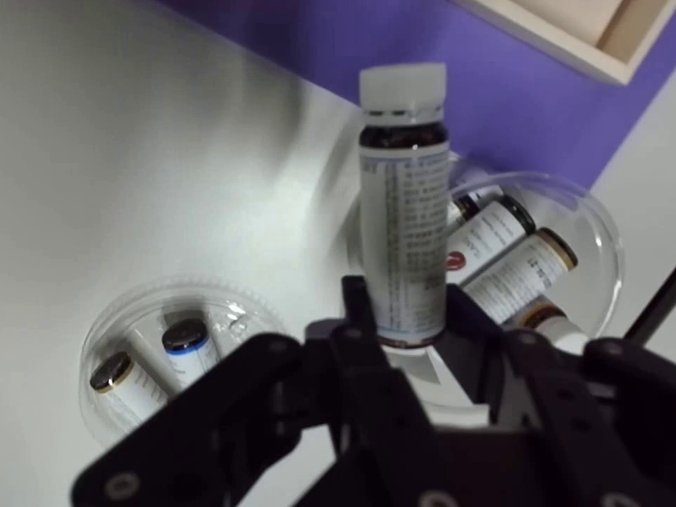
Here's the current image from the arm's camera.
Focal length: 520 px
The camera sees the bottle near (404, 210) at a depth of 147 mm.
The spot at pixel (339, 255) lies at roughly 282 mm from the camera.
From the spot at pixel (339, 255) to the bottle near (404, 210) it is 137 mm.
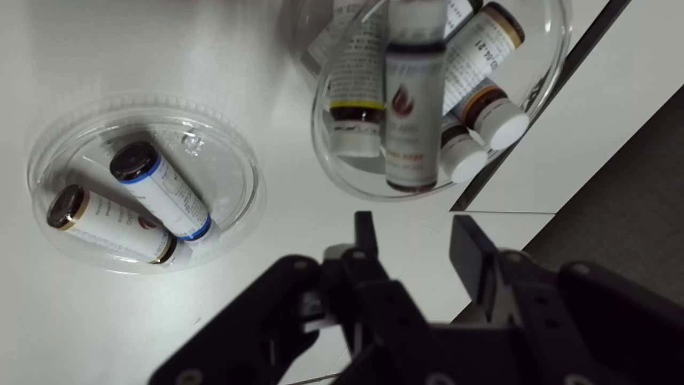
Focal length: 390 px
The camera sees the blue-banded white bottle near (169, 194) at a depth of 204 mm.
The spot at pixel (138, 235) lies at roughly 217 mm from the camera.
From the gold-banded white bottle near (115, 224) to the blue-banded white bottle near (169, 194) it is 33 mm.
